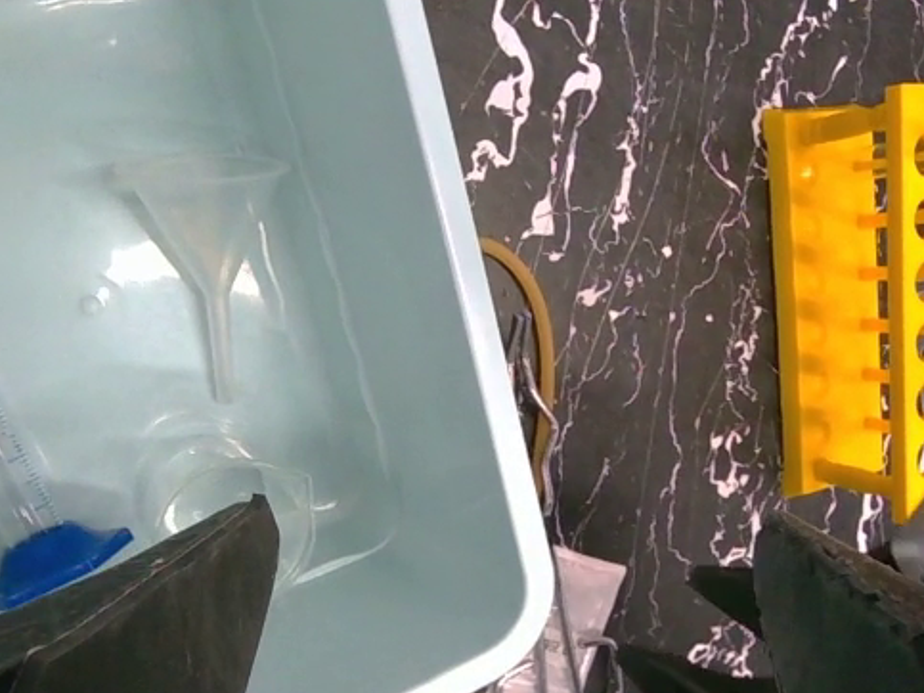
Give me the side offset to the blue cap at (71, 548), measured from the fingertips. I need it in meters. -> Close to 0.163 m left.
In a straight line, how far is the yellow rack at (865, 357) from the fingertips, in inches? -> 17.1 in.
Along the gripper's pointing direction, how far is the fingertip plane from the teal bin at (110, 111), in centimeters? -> Something like 21.3 cm.
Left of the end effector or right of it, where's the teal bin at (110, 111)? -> left
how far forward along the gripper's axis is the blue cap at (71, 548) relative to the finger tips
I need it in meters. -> 0.073 m or so.
